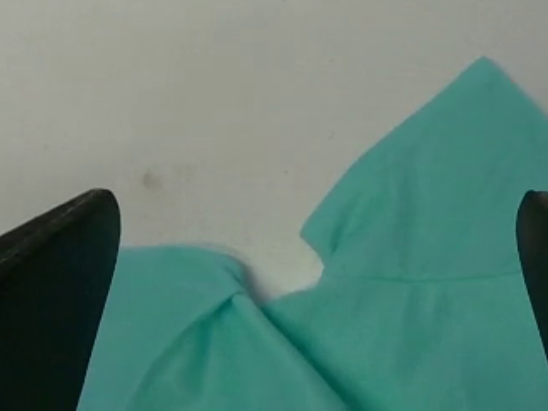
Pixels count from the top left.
Prompt: Horizontal alignment with the fabric at [386, 389] requires moving which way, left or right?
Response: right

Prompt: How far into the scene is the fabric at [386, 389], counting from the camera? (Unit: m)
Response: 0.369 m

